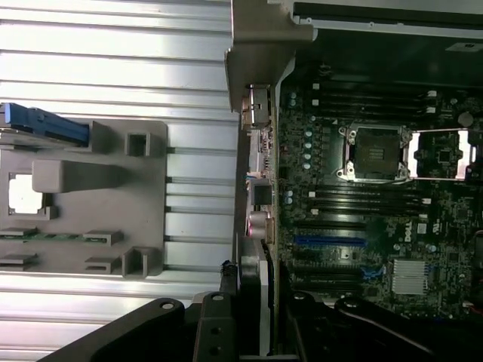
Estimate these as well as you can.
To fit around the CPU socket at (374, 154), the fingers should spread 3.2 in.
